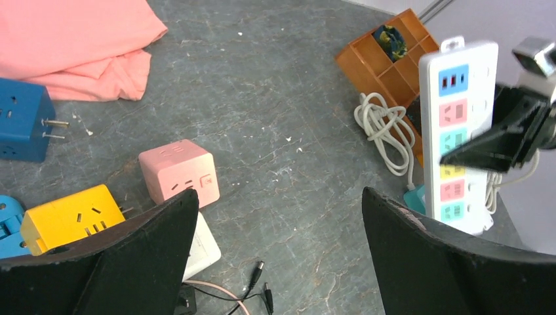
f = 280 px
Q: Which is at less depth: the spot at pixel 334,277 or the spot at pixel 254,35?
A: the spot at pixel 334,277
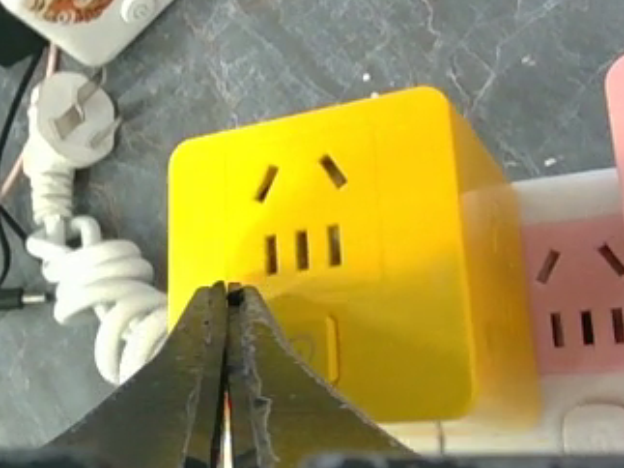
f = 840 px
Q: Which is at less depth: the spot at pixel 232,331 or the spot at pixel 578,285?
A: the spot at pixel 232,331
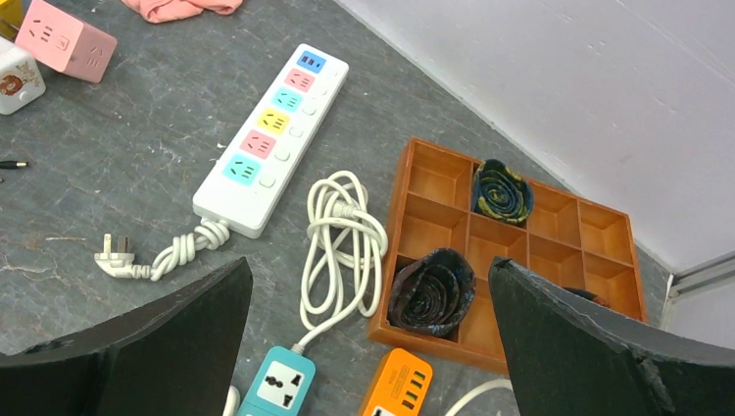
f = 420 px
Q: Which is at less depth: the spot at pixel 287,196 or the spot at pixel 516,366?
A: the spot at pixel 516,366
